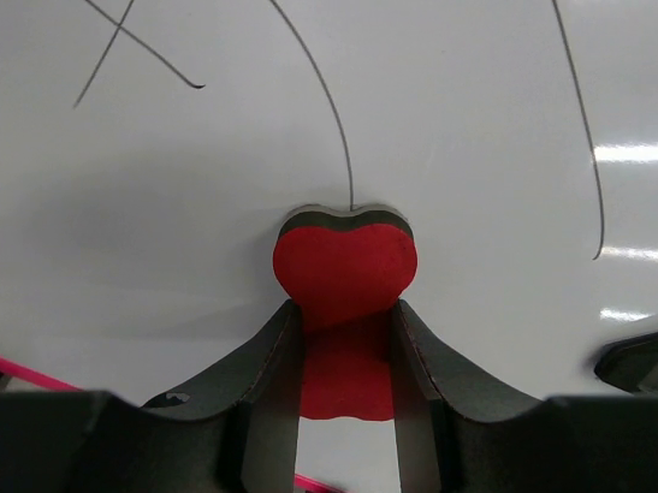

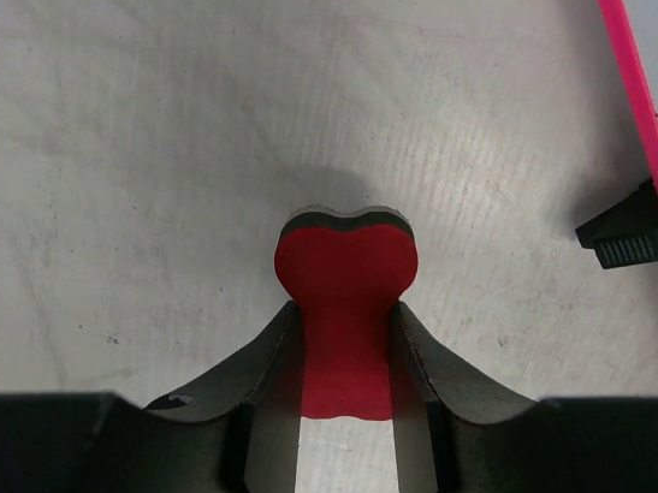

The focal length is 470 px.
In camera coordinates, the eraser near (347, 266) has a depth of 5 inches.
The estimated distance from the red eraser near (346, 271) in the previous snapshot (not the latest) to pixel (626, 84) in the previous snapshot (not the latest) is 3 inches.
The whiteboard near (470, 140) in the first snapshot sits 5 inches from the camera.
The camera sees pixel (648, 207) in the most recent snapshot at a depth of 6 inches.
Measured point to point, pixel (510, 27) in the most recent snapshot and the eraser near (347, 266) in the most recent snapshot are 4 inches apart.
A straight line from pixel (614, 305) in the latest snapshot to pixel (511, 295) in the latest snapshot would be 2 inches long.
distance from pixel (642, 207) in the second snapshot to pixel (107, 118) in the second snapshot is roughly 7 inches
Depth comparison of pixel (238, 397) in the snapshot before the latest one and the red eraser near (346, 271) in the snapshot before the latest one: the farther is the red eraser near (346, 271) in the snapshot before the latest one.
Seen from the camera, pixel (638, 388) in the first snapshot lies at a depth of 6 inches.
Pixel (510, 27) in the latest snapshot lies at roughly 6 inches from the camera.
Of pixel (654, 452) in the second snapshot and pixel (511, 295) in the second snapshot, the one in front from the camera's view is pixel (654, 452) in the second snapshot.
